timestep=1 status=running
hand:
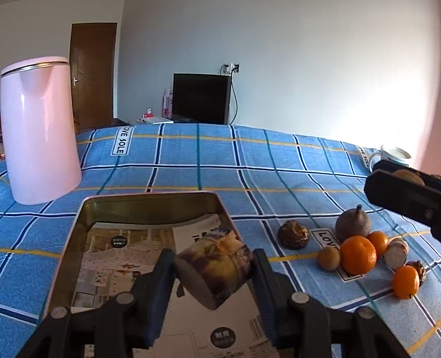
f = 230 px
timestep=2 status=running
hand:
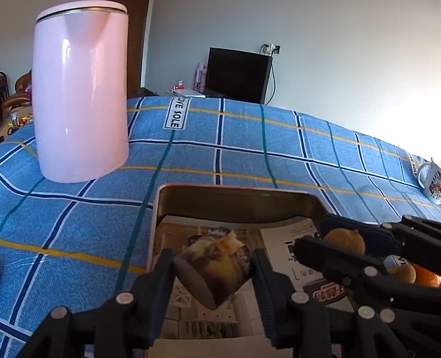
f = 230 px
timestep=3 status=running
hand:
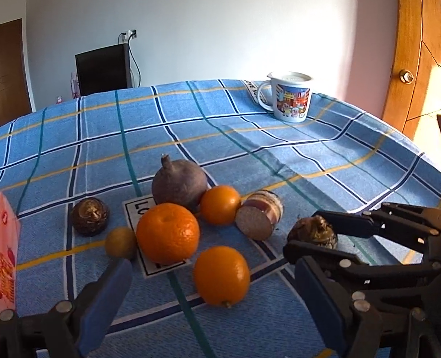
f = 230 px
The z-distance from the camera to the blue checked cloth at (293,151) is 32.4 centimetres.
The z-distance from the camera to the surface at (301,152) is 32.5 centimetres.
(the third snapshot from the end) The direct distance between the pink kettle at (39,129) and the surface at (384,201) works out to 37.4 centimetres.
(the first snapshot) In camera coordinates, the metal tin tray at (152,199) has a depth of 24.4 centimetres.
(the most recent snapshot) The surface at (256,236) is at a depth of 18.1 centimetres.
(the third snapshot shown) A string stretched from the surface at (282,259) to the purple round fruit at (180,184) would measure 10.2 centimetres.
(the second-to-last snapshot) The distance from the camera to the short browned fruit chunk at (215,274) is 9.0 centimetres.
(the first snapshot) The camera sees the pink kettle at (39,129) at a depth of 23.8 centimetres.
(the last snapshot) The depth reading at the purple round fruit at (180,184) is 18.3 centimetres.
